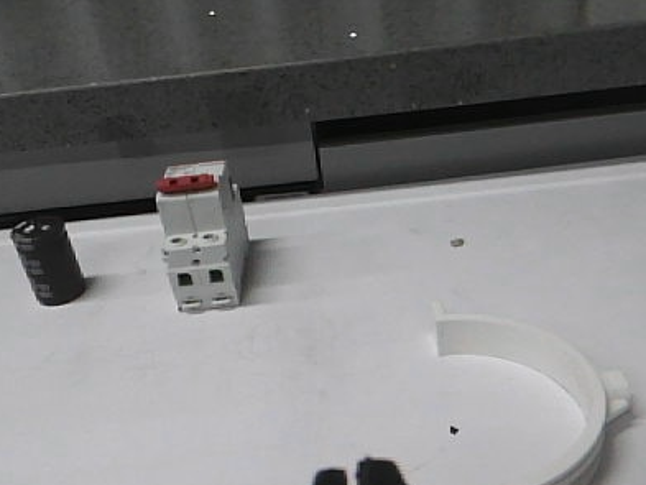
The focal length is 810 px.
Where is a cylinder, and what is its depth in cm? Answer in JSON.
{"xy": [40, 235], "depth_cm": 46.1}
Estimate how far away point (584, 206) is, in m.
0.518
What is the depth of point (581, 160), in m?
0.572
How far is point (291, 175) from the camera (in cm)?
57.1
